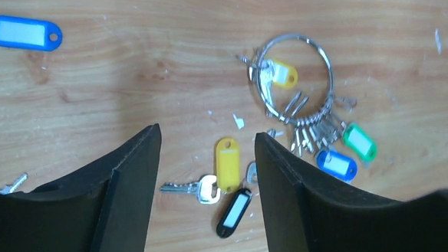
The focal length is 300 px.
distance, fingertips to the silver key @ x=201, y=188	4.9 inches
gripper advance needed to reach the blue-tagged key @ x=11, y=31	3.5 inches
L/R of the blue-tagged key @ x=11, y=31 w.r.t. gripper	Left
tool tip to the yellow tag @ x=227, y=146 along axis	2.2 inches
